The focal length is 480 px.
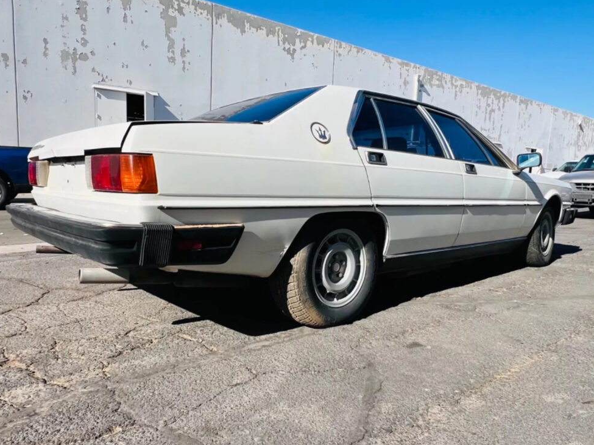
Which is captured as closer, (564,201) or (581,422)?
(581,422)

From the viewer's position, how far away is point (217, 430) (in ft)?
6.34

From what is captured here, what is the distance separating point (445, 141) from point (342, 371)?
227 centimetres

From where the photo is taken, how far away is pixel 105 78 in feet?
39.8

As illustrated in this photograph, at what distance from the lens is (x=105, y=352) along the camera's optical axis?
8.62 ft

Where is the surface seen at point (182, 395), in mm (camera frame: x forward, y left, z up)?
(2190, 522, -788)

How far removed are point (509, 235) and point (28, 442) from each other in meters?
4.35

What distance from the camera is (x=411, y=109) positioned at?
386 centimetres

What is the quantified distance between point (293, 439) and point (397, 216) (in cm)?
184

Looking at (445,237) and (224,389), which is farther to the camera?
(445,237)

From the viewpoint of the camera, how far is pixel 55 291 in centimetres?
372

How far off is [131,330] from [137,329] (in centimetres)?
3

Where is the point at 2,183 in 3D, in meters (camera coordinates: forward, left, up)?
(8.98, 5.50, 0.73)

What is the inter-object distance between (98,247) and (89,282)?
55 cm

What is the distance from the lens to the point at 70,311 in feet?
10.7

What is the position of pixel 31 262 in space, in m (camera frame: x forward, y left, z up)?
(4.65, 2.56, -0.39)

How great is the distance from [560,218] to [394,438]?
15.6 ft

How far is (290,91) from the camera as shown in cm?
344

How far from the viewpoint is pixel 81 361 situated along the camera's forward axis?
98.6 inches

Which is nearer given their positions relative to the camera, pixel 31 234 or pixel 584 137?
pixel 31 234

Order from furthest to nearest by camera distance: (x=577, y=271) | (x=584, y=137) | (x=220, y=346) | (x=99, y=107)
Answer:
(x=584, y=137), (x=99, y=107), (x=577, y=271), (x=220, y=346)

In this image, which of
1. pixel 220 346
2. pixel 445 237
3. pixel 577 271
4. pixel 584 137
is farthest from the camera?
pixel 584 137

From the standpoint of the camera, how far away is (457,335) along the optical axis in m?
3.16
